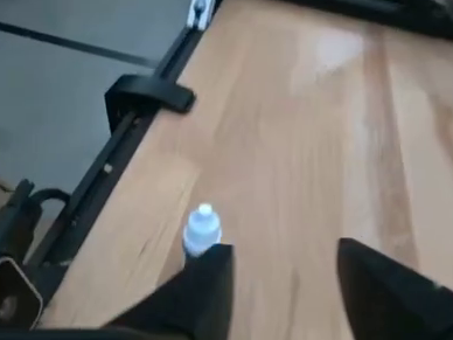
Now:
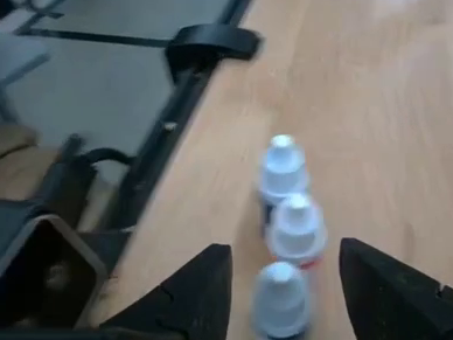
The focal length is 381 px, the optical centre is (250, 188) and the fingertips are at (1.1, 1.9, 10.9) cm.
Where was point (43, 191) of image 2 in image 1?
out of view
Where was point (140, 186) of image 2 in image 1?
[74, 222]
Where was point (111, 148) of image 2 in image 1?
[55, 188]
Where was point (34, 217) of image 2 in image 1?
out of view
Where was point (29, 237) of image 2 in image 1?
out of view
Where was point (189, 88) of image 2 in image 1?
[128, 132]
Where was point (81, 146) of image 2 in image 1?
[32, 189]
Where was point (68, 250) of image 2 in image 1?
[18, 286]
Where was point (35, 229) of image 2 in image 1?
out of view
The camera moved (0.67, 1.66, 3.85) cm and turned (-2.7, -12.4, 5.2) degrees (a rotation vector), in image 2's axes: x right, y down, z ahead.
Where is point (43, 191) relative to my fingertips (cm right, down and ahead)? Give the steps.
In image 1: out of view, so can't triangulate
Depth by eye ≈ 12.7 cm
Right of the camera = (x - centre x) * depth / focal length = (43 - 250) * 12.7 / 381 = -6.9 cm
Down from the camera = (y - centre y) * depth / focal length = (191 - 188) * 12.7 / 381 = 0.1 cm
From the fingertips = (right, down, depth) - fingertips = (-6.9, 0.1, 12.7) - (1.1, 1.9, 10.9) = (-8.0, -1.8, 1.8) cm
Between the fingers? no
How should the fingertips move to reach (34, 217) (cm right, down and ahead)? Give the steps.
In image 1: out of view, so can't triangulate
Depth by eye ≈ 10.9 cm
Right of the camera = (x - centre x) * depth / focal length = (34 - 250) * 10.9 / 381 = -6.2 cm
Down from the camera = (y - centre y) * depth / focal length = (217 - 188) * 10.9 / 381 = 0.8 cm
From the fingertips = (right, down, depth) - fingertips = (-6.2, 0.8, 10.9) - (1.1, 1.9, 10.9) = (-7.3, -1.1, 0.0) cm
Between the fingers? no
